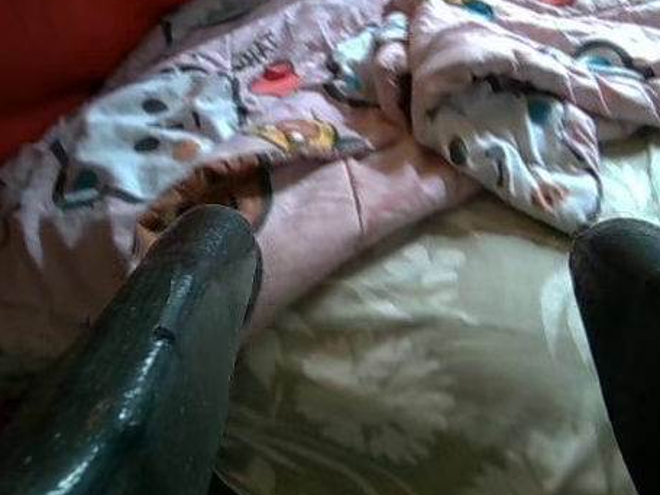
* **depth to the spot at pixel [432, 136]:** 45.6 cm
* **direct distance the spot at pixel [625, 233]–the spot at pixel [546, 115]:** 42.3 cm
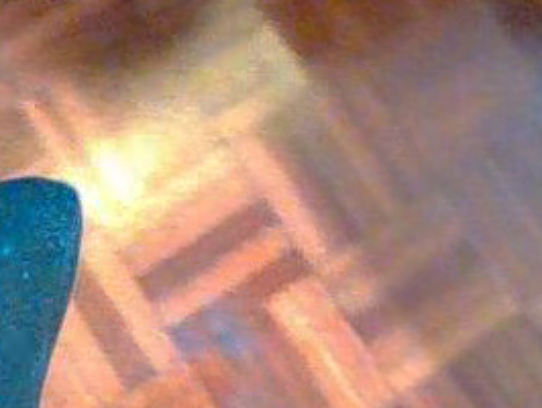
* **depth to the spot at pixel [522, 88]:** 66.0 cm
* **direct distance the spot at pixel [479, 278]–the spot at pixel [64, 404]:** 34.0 cm
